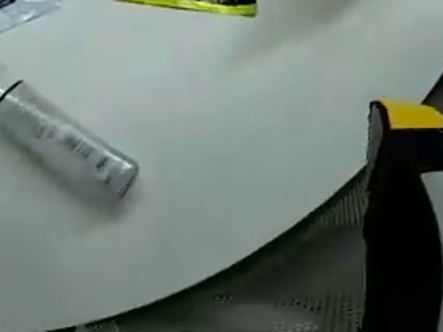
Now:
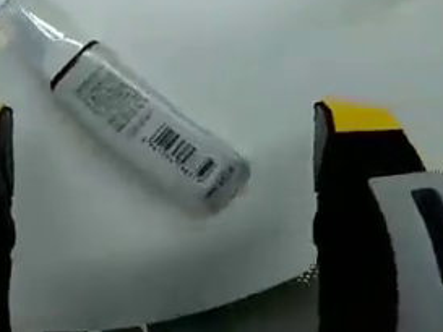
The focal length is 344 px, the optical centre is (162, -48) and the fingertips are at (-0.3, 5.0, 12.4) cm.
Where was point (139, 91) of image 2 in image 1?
[54, 112]
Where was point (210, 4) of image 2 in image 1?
[106, 63]
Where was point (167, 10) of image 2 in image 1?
[75, 68]
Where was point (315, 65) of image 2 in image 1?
[187, 106]
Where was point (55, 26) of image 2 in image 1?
out of view
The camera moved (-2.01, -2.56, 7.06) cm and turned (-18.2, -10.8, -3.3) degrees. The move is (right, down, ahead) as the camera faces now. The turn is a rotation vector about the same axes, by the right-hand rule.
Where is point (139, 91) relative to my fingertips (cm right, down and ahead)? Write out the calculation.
Same point in image 1: (54, 112)
Lens distortion: too large to triangulate
Estimated depth ≈ 12.3 cm
Right of the camera ≈ -0.9 cm
Down from the camera ≈ 5.3 cm
Offset = (right, down, depth) − fingertips = (-0.9, 5.3, 12.3) − (-0.3, 5.0, 12.4) = (-0.6, 0.3, -0.1) cm
If I closed now, would that point be between the fingertips? yes
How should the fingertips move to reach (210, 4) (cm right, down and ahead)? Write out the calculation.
Same point in image 1: (106, 63)
Lens distortion: too large to triangulate
Estimated depth ≈ 17.1 cm
Right of the camera = (x − centre x) × depth ÷ focal length = (210 − 162) × 17.1 ÷ 344 = 2.4 cm
Down from the camera = (y − centre y) × depth ÷ focal length = (4 − (-48)) × 17.1 ÷ 344 = 2.6 cm
Offset = (right, down, depth) − fingertips = (2.4, 2.6, 17.1) − (-0.3, 5.0, 12.4) = (2.7, -2.4, 4.7) cm
If I closed now, would that point be between the fingertips? no
